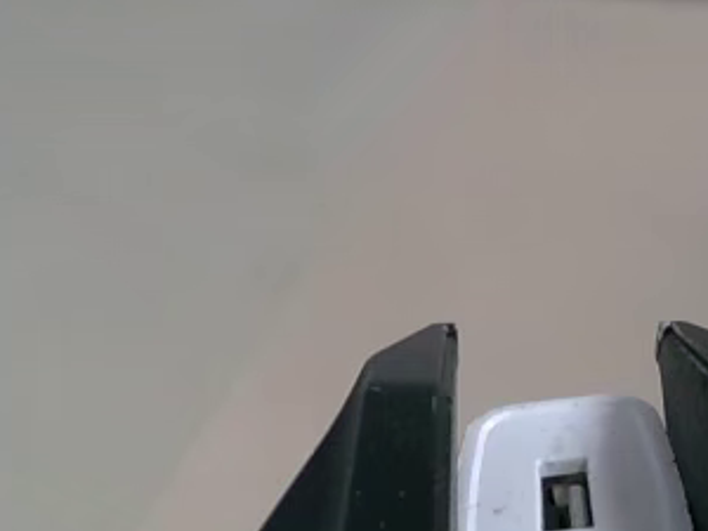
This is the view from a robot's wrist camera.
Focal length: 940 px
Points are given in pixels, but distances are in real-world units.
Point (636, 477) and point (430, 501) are 0.025 metres apart.
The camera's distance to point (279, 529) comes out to 0.071 metres.
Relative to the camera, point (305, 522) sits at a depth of 0.070 metres.
